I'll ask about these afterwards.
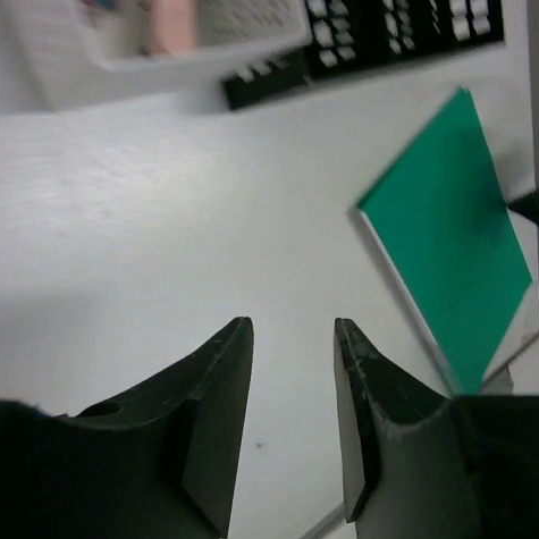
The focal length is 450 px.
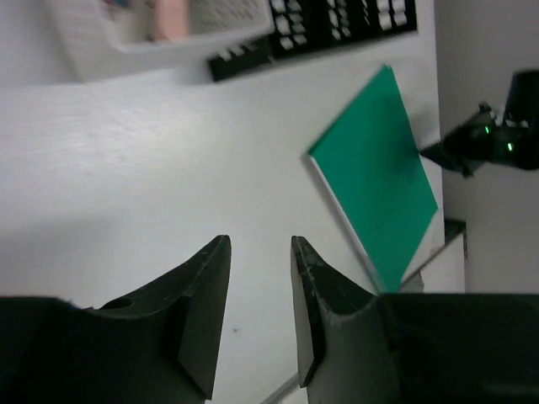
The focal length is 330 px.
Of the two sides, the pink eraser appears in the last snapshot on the left.
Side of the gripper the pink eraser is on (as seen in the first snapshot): left
